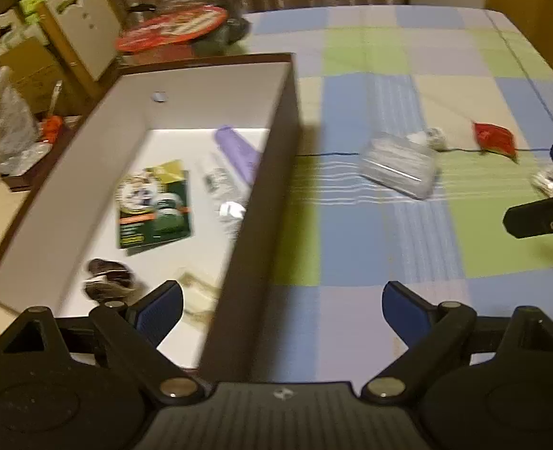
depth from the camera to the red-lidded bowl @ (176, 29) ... 49.0 cm
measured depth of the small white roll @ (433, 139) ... 37.7 cm
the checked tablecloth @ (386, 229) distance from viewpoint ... 35.2 cm
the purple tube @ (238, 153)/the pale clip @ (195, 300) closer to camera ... The pale clip
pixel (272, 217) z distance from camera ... 32.5 cm
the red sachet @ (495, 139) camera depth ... 36.2 cm
